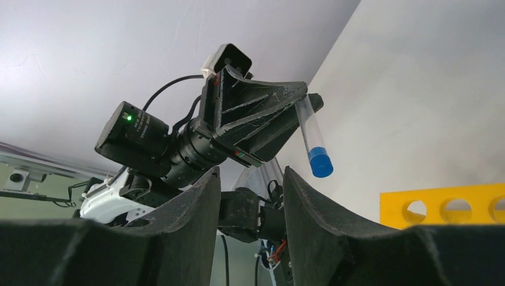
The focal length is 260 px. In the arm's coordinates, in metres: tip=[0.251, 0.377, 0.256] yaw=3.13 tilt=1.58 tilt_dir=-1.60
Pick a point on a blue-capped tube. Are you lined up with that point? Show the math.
Blue-capped tube: pixel (320, 161)
Where the gripper would land, going straight down: (484, 242)
Error right in the picture ~ 0.021 m, ignoring height (the point only appears left of the landing spot because of the viewpoint)
Error up in the picture ~ 0.006 m
Picture right, in the arm's axes = (cos(yaw), sin(yaw)) = (cos(3.13), sin(3.13)) = (-1.000, 0.012)
Picture up, in the arm's axes = (-sin(yaw), cos(yaw)) = (-0.012, -1.000)
Move = error right * picture right + error up * picture up = 0.021 * (-1.000, 0.012) + 0.006 * (-0.012, -1.000) = (-0.021, -0.006) m
Target = tip + move = (0.251, 0.377) + (-0.021, -0.006) = (0.230, 0.371) m
Length of the move = sqrt((-0.021)**2 + (-0.006)**2) = 0.022 m
Lined up (within 0.02 m)? 0.022 >= 0.02, so no
